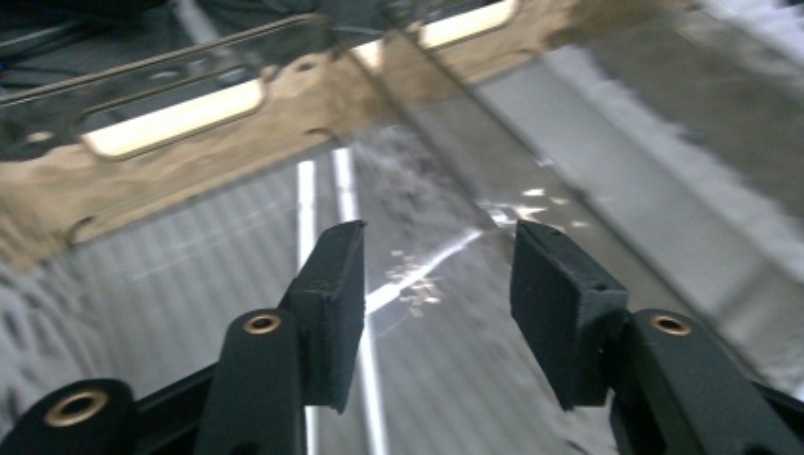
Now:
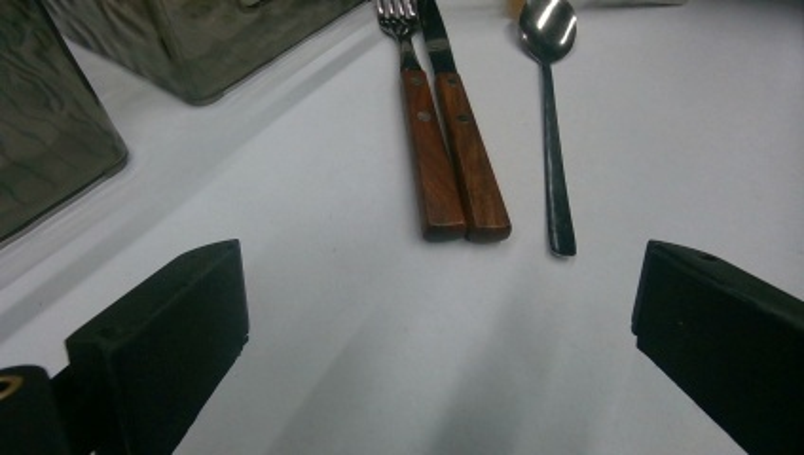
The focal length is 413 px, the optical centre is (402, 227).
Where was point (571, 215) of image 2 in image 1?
out of view
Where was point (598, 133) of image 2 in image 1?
out of view
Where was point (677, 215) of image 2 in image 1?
out of view
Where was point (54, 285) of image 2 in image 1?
out of view
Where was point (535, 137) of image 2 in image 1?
out of view
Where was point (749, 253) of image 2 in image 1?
out of view
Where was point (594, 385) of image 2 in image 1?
out of view
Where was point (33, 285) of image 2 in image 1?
out of view
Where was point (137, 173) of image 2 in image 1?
out of view
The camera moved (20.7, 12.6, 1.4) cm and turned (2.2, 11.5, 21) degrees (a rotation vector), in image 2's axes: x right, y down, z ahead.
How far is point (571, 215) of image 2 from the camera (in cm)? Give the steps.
Match in image 1: out of view, so can't triangulate
Depth ≈ 17.2 cm
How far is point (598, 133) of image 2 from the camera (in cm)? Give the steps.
Match in image 1: out of view, so can't triangulate
Depth ≈ 20.4 cm
